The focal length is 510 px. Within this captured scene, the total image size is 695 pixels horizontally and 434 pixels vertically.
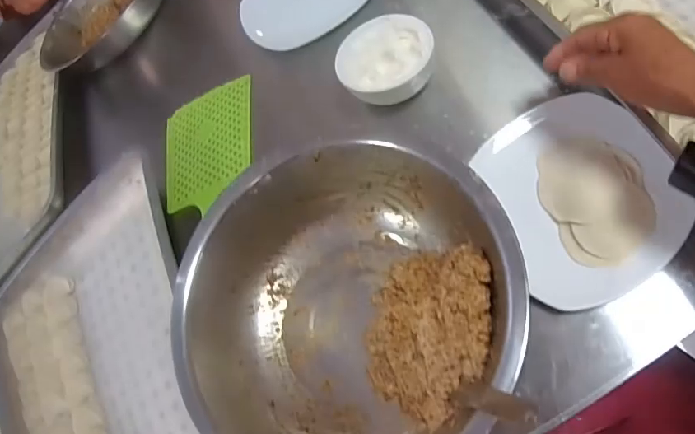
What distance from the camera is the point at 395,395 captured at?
0.392 meters

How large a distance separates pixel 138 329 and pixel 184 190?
16.2cm

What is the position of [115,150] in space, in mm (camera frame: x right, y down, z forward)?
(-390, -109, 771)

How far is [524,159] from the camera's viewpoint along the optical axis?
418 mm

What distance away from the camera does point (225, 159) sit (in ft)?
1.843

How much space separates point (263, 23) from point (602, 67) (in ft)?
1.423

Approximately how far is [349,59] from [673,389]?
46.7 cm

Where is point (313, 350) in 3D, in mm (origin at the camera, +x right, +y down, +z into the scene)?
(-34, 118, 447)

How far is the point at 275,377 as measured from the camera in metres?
0.438

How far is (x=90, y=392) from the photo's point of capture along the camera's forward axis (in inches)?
20.35

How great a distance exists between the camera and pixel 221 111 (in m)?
0.597

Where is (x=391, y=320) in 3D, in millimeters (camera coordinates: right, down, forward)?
(32, 78, 377)

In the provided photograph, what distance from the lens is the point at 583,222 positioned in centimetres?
36.7

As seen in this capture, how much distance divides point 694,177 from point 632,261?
0.108 metres

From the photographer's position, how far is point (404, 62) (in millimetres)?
467

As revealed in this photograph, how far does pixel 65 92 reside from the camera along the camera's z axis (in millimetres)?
827
